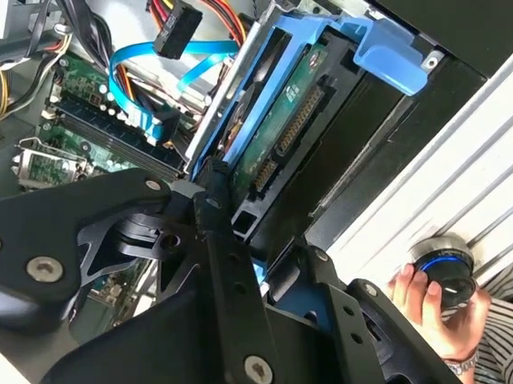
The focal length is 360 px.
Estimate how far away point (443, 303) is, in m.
0.395
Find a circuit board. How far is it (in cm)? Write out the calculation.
Position in the image: (299, 97)
Edges: (234, 202), (326, 53)
Span in pixels = sqrt((326 - 234)**2 + (202 - 53)**2) = 175 px
Real span ~ 6.0 cm
Distance = focal length * real span / span in pixels = 360 * 6.0 / 175 = 12.3 cm
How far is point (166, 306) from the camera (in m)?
0.076
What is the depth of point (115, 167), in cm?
39.0
